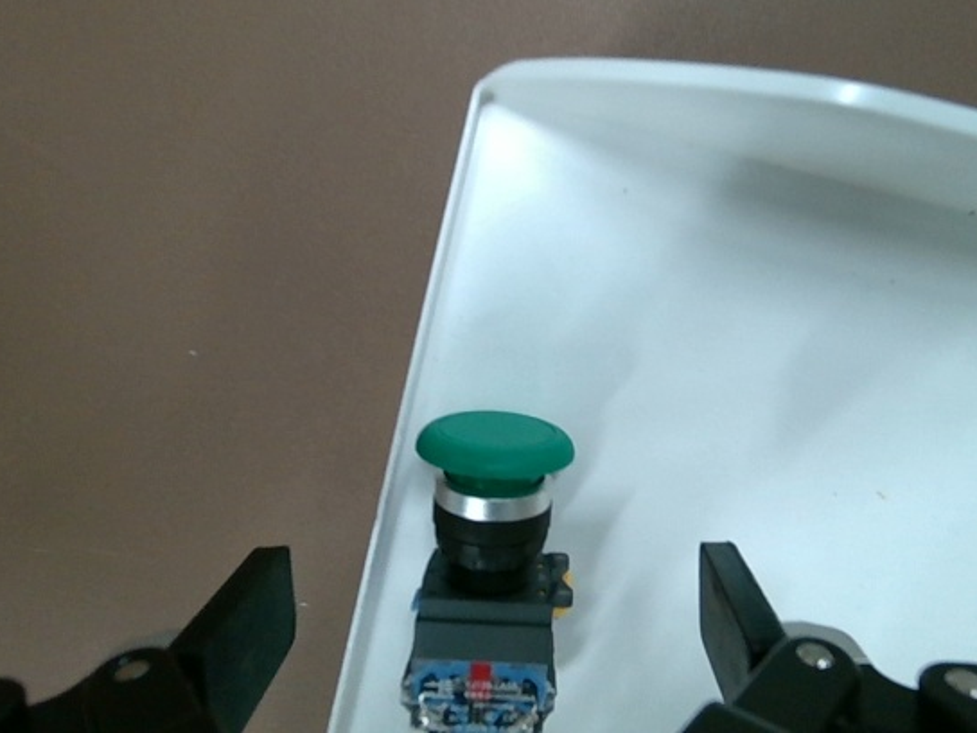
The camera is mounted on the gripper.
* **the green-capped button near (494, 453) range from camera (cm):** 16.1
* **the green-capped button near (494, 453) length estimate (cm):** 3.6
